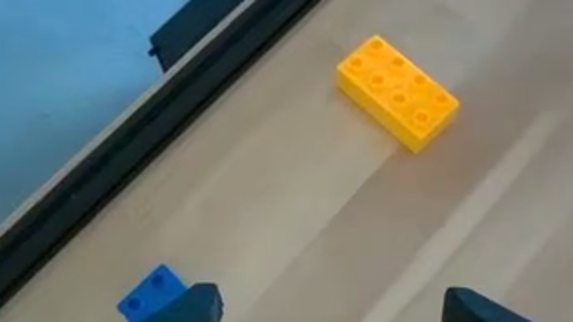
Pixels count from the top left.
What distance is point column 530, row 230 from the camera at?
Depth: 31.5 cm.
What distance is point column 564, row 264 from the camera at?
Depth: 30.5 cm.
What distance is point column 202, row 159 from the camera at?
Depth: 34.3 cm.
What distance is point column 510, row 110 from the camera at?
Depth: 34.7 cm.
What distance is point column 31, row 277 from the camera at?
Depth: 31.8 cm.
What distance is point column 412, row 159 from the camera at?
Depth: 33.6 cm.
